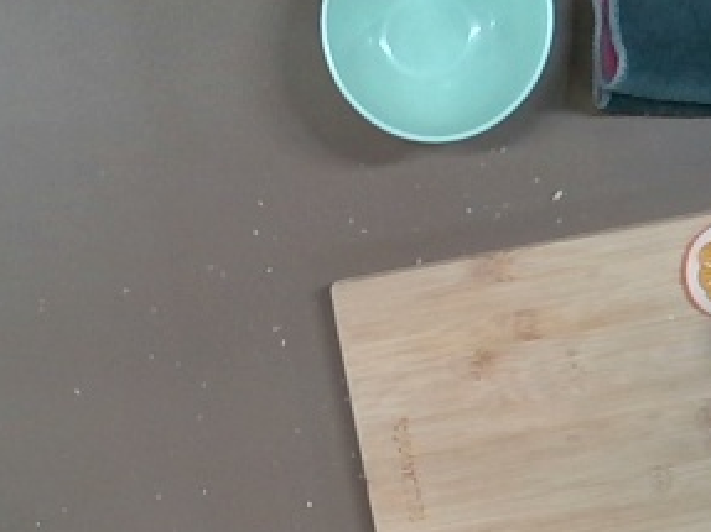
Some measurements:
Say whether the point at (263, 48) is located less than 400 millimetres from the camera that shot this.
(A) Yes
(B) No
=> (B)
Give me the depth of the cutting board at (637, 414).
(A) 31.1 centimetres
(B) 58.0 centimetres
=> (B)
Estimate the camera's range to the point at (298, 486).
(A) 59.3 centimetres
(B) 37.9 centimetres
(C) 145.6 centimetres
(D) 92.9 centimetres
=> (A)
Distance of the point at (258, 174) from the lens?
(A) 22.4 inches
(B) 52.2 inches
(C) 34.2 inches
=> (A)
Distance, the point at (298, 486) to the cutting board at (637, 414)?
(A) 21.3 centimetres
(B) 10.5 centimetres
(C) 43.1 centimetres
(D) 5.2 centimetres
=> (A)
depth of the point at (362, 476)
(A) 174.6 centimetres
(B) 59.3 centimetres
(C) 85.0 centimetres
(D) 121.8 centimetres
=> (B)
